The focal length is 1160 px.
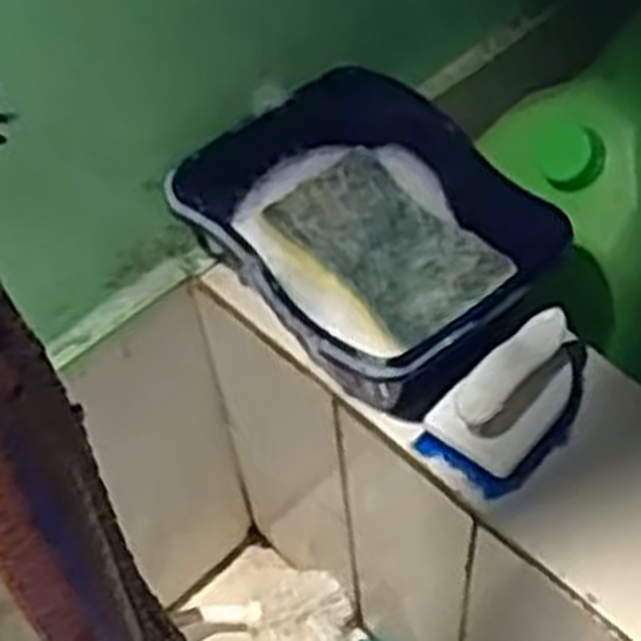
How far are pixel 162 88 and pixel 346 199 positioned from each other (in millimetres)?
131

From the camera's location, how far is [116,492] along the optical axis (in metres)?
0.999

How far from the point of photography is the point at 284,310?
2.135ft

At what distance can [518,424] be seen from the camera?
65.1 cm

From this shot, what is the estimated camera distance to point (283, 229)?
740mm

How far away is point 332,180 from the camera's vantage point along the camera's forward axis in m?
0.766

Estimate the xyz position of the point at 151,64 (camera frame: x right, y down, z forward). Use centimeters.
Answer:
(-9.1, -14.0, 69.2)

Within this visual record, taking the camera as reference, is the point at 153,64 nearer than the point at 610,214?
Yes

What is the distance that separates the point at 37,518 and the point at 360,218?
39.5 cm

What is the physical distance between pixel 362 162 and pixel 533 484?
242 millimetres

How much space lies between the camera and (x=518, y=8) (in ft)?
3.031

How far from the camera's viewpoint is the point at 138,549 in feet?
3.345

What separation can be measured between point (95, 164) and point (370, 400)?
0.674 feet

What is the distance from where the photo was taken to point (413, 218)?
2.441 ft

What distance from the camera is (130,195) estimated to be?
2.403ft

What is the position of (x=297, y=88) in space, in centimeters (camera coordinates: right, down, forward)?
(-1.2, -14.2, 75.5)

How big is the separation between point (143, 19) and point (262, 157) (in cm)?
11.9

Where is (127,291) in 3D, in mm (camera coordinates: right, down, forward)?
(-117, -16, 755)

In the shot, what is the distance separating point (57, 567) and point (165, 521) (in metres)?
0.611
